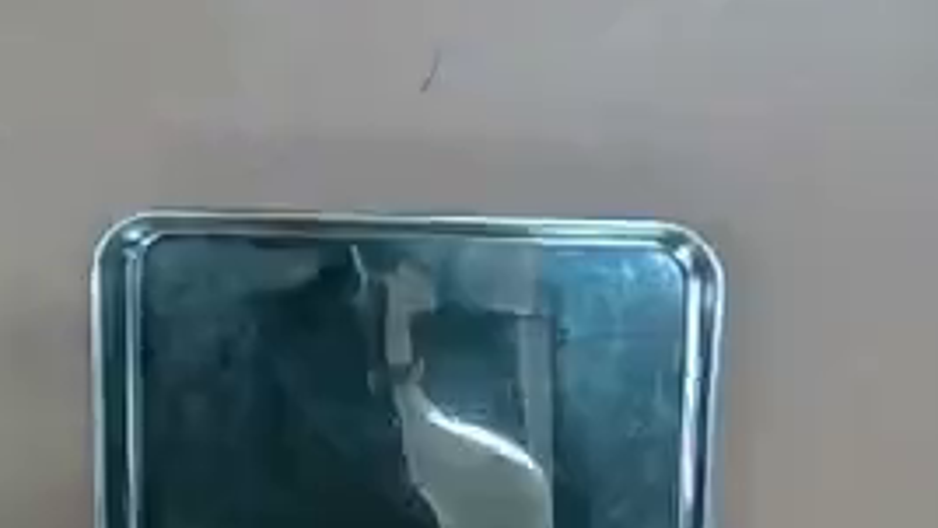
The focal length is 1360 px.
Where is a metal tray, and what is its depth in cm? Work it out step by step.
Pixel: (407, 442)
Endpoints: (99, 440), (707, 454)
Size in the image = sqrt((707 - 99)^2 + (454 - 440)^2) = 608 px
Real size ≈ 26.4 cm
Distance = focal length * real size / size in the image = 1360 * 26.4 / 608 = 59.1 cm
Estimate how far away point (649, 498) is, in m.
0.594
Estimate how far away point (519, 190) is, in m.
0.581
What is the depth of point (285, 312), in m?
0.580
